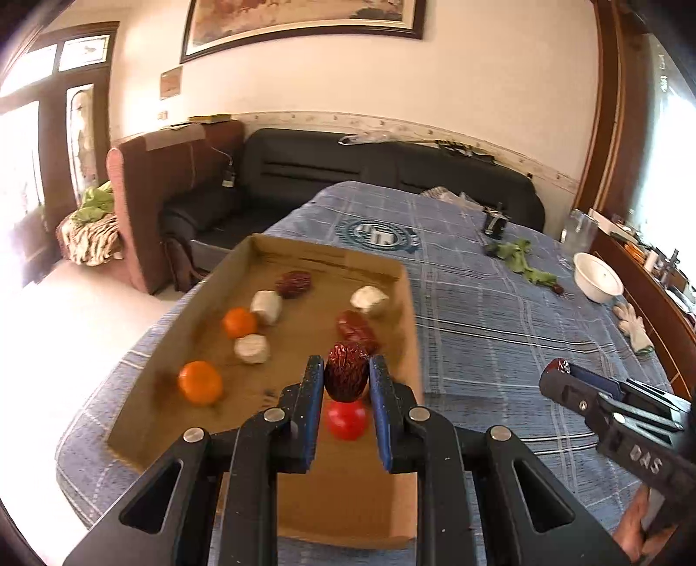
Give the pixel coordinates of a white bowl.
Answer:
[597,283]

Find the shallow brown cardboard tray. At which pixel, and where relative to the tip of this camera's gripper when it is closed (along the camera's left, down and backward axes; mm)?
[405,314], offset (-61, -13, -142)

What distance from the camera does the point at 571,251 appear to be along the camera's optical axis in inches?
20.02

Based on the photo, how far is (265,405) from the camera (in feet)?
0.631

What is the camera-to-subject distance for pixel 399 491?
5.76 inches

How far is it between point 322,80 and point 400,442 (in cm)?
186.6

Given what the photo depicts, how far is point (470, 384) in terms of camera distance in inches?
9.39

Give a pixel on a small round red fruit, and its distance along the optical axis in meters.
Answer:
[347,420], 0.171 meters

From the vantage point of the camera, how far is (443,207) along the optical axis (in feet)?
2.253

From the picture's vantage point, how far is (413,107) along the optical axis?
4.202 ft

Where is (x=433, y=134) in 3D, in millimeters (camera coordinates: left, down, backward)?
(-515, -948, -1336)

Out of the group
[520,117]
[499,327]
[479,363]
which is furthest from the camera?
[520,117]

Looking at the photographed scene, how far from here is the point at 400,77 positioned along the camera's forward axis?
1.191m

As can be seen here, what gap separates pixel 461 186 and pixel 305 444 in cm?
147.4

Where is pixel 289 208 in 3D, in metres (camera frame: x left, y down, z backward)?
(0.332, -0.487, -1.468)

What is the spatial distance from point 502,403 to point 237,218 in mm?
1452

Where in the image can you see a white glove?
(633, 327)

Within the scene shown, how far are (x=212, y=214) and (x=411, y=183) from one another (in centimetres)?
105.7

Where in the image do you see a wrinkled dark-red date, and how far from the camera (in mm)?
(347, 377), 115 mm

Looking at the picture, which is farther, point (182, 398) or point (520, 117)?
point (520, 117)

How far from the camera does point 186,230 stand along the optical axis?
45.43 inches

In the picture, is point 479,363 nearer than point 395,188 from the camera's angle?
Yes
